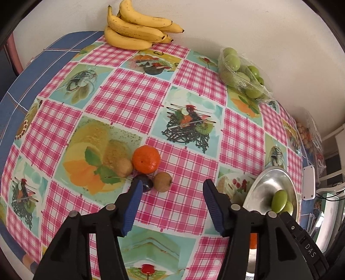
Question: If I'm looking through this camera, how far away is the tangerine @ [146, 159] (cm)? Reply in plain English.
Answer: The camera is 15.9 centimeters from the tangerine @ [146, 159].

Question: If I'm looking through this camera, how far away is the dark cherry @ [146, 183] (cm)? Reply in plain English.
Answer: The camera is 15.9 centimeters from the dark cherry @ [146, 183].

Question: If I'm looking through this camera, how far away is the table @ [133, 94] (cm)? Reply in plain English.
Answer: The camera is 21.9 centimeters from the table @ [133, 94].

